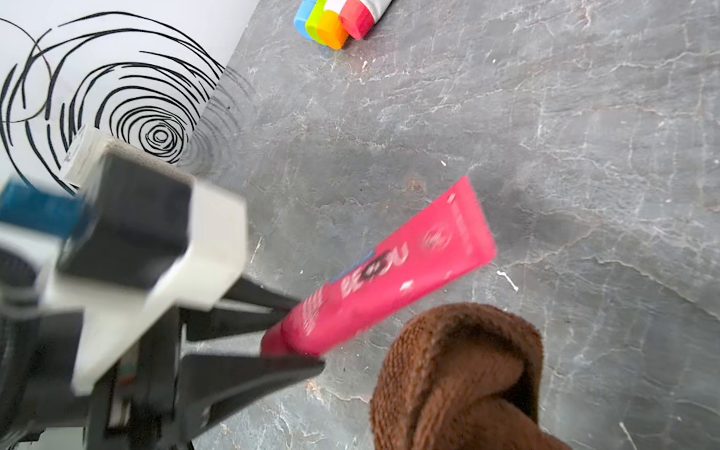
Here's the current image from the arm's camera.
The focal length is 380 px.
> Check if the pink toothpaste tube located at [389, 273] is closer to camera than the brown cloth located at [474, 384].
no
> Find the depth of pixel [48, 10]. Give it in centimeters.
58.1
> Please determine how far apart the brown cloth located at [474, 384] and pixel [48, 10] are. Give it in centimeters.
71.4
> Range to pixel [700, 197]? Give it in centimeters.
14.2
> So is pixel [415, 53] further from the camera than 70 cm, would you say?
no
